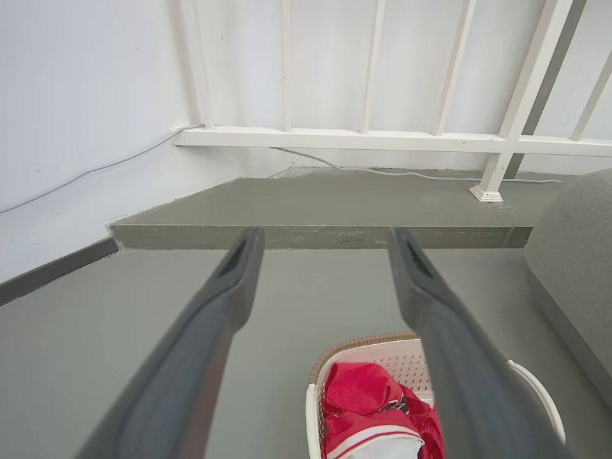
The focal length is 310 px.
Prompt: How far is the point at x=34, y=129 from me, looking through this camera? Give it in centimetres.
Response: I'd say 56.3cm.

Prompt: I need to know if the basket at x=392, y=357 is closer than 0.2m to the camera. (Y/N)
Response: N.

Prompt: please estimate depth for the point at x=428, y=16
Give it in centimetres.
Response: 82.4cm, roughly.

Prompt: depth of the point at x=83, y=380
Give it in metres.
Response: It's about 0.529m away.

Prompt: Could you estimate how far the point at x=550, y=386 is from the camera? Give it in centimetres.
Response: The camera is 52.3cm from the point at x=550, y=386.

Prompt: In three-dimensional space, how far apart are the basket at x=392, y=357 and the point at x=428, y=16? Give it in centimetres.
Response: Somewhere around 88.5cm.

